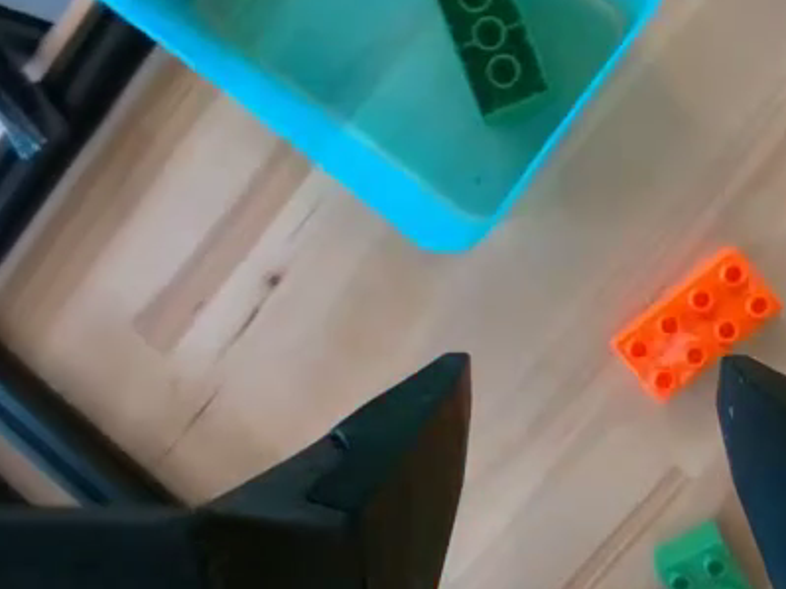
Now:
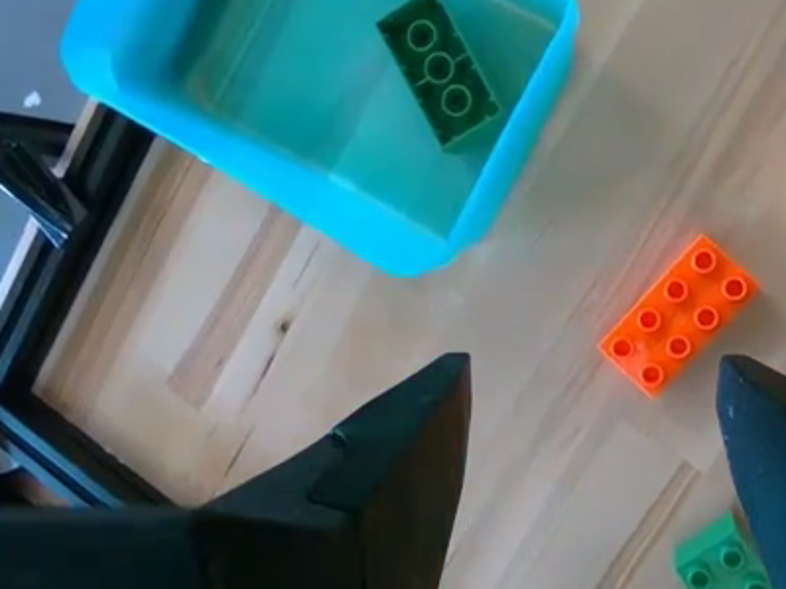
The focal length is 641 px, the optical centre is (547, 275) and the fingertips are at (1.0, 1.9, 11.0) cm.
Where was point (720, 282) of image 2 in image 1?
[745, 298]
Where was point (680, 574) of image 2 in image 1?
[662, 577]
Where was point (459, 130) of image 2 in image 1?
[502, 103]
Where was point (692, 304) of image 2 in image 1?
[715, 315]
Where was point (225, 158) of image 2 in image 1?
[233, 83]
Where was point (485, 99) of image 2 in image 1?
[535, 75]
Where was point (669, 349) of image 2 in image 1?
[685, 357]
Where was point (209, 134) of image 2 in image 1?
[218, 55]
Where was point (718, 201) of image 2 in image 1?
[749, 215]
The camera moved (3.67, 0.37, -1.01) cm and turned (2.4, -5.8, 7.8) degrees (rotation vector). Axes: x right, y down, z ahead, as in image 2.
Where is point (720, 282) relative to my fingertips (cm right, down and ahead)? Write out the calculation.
Same point in image 1: (745, 298)
Lens distortion: small
Without the rotation = (745, 298) rotated by (-2.4, 5.8, -7.8) degrees = (822, 294)
Parallax in x = 822 − 720 = 102 px
Pixels from centre = 822 − 547 = 275 px
Depth = (focal length × move right − pixels from centre × move ahead) ÷ parallax = (641 × 3.67 − 275 × (-1.01)) ÷ 102 = (2352.47 − (-277.75)) ÷ 102 = 2630.22 ÷ 102 = 25.8 cm
Right of the camera = (x − centre x) × depth ÷ focal length = (720 − 547) × 25.8 ÷ 641 = 7.0 cm
Down from the camera = (y − centre y) × depth ÷ focal length = (282 − 275) × 25.8 ÷ 641 = 0.3 cm
Offset = (right, down, depth) − fingertips = (7.0, 0.3, 25.8) − (1.0, 1.9, 11.0) = (6.0, -1.6, 14.8) cm
Would the fingertips close on that exact spot? no
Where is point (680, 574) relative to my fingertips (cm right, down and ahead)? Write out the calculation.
Same point in image 1: (662, 577)
Lens distortion: small
Without the rotation = (662, 577) rotated by (-2.4, 5.8, -7.8) degrees = (778, 595)
Parallax in x = 778 − 680 = 98 px
Pixels from centre = 778 − 547 = 231 px
Depth = (focal length × move right − pixels from centre × move ahead) ÷ parallax = (641 × 3.67 − 231 × (-1.01)) ÷ 98 = (2352.47 − (-233.31)) ÷ 98 = 2585.78 ÷ 98 = 26.4 cm
Right of the camera = (x − centre x) × depth ÷ focal length = (680 − 547) × 26.4 ÷ 641 = 5.5 cm
Down from the camera = (y − centre y) × depth ÷ focal length = (574 − 275) × 26.4 ÷ 641 = 12.3 cm
Offset = (right, down, depth) − fingertips = (5.5, 12.3, 26.4) − (1.0, 1.9, 11.0) = (4.5, 10.4, 15.4) cm
Would the fingertips close on that exact spot? no
